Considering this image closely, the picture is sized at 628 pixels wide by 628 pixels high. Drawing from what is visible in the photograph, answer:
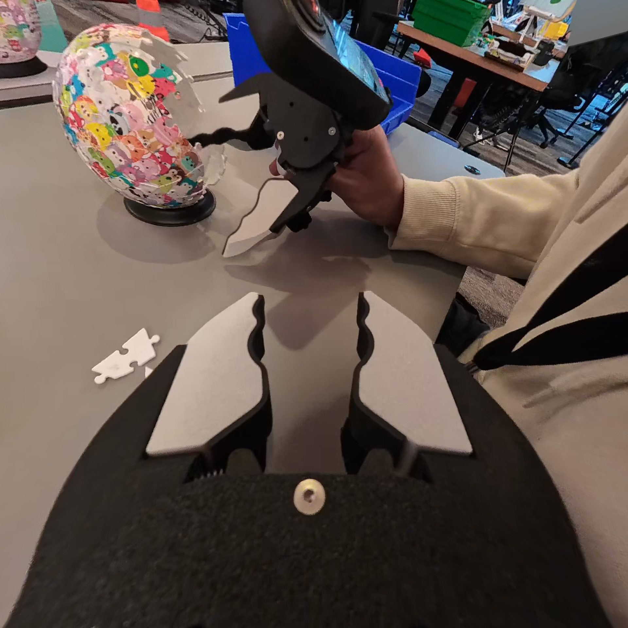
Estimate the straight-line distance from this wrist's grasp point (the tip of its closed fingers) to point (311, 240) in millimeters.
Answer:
181

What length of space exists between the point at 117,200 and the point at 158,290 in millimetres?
134

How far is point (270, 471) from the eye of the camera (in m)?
0.170

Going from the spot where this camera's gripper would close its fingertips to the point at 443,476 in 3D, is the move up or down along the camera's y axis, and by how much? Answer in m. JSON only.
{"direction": "down", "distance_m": 0.044}

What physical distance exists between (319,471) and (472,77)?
1.848m

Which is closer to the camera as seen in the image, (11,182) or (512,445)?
(512,445)

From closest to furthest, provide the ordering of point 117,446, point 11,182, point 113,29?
point 117,446 < point 113,29 < point 11,182

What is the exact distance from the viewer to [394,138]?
540mm

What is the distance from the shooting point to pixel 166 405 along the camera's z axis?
70 mm

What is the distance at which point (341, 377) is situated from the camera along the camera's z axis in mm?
217

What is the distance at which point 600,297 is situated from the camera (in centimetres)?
13.7

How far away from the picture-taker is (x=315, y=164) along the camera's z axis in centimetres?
20.3

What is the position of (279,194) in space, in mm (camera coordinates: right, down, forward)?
(-28, -99, 218)

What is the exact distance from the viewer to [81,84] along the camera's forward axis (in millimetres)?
178

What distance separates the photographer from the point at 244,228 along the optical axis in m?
0.229

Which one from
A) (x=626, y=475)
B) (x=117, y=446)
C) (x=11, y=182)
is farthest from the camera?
(x=11, y=182)

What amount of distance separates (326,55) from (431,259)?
0.828 ft

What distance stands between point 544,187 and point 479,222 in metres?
0.074

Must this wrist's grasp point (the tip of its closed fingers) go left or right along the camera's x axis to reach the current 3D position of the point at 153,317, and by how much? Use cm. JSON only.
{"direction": "left", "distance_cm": 12.9}

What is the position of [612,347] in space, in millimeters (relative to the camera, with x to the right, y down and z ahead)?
(141, 16, 124)

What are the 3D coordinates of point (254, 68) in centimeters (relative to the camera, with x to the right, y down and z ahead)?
(-9.8, -40.7, 43.7)

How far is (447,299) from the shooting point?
296 mm

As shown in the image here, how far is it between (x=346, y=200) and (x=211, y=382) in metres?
0.250

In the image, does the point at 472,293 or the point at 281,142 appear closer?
the point at 281,142

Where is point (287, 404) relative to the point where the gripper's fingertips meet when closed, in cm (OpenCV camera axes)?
(-1.9, 7.7, 5.3)

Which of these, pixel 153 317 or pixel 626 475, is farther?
pixel 153 317

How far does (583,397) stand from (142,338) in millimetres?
276
